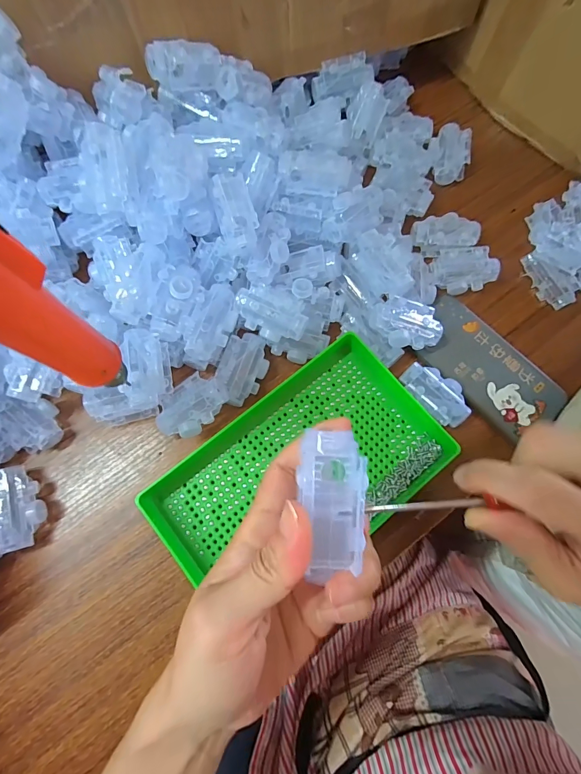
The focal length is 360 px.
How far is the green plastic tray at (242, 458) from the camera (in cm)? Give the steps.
Endpoints: (181, 569), (409, 393)
Actual size ≈ 25.8 cm
Size in the image = sqrt((409 - 181)^2 + (569 - 393)^2) = 288 px
Depth = focal length * actual size / size in the image = 360 * 25.8 / 288 = 32.2 cm
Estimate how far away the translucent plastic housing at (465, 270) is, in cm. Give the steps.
Endpoints: (429, 268), (500, 268)
Actual size ≈ 7.8 cm
Size in the image = 500 - 429 = 71 px
Depth = focal length * actual size / size in the image = 360 * 7.8 / 71 = 39.5 cm
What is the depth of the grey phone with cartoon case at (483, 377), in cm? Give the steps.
Endpoints: (434, 308), (559, 415)
Actual size ≈ 17.0 cm
Size in the image = sqrt((559 - 434)^2 + (415 - 308)^2) = 165 px
Depth = focal length * actual size / size in the image = 360 * 17.0 / 165 = 37.1 cm
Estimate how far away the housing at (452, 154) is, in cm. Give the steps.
Endpoints: (449, 123), (449, 185)
Actual size ≈ 7.5 cm
Size in the image = 185 - 123 = 62 px
Depth = focal length * actual size / size in the image = 360 * 7.5 / 62 = 43.5 cm
